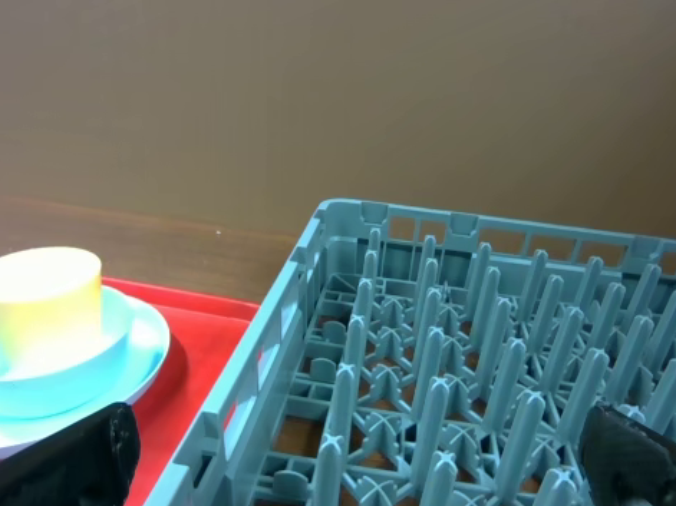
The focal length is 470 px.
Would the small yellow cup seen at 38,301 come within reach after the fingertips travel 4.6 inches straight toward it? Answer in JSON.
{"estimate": false}
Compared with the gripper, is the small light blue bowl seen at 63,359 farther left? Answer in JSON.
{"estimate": true}
